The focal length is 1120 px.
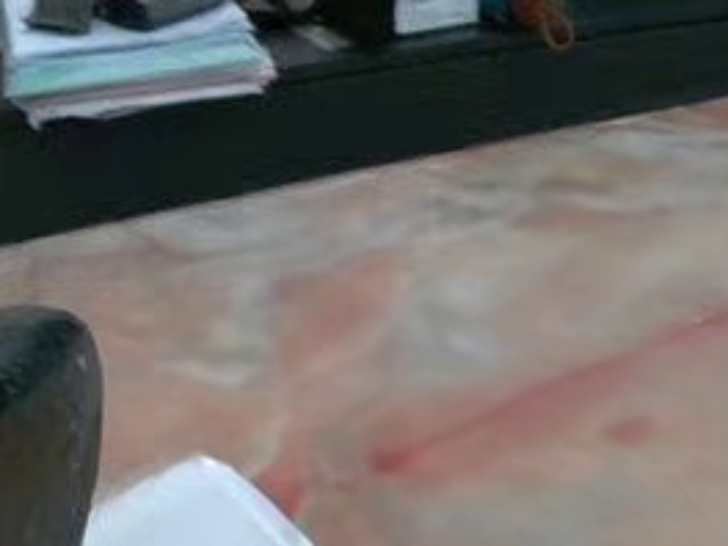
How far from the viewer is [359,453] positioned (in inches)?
10.03

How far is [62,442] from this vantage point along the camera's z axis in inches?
3.31

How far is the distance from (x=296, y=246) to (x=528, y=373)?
0.103m

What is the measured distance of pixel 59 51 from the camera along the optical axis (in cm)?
91.6

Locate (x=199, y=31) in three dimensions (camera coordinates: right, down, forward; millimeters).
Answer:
(-136, -197, 944)

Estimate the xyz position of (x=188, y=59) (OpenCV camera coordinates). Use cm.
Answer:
(-14.2, -17.1, 92.4)

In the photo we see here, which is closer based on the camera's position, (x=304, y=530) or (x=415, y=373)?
(x=304, y=530)

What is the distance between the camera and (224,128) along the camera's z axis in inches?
38.60

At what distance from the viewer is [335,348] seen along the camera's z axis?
0.975 ft

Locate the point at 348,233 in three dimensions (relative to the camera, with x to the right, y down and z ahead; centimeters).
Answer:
(-0.5, -1.2, 36.0)

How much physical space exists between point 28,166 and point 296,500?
77.6 cm

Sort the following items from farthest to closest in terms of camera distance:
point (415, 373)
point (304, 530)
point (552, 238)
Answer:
point (552, 238) > point (415, 373) > point (304, 530)

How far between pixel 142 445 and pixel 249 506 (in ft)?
0.172

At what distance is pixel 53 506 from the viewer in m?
0.081

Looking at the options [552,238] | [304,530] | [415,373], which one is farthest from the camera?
[552,238]

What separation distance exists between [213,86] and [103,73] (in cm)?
8.9

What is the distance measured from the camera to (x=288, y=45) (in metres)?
1.035

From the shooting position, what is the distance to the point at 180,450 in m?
0.260

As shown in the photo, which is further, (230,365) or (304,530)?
(230,365)

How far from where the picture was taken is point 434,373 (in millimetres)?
282

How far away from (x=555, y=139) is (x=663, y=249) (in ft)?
0.311

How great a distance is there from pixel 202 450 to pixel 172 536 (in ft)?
0.148
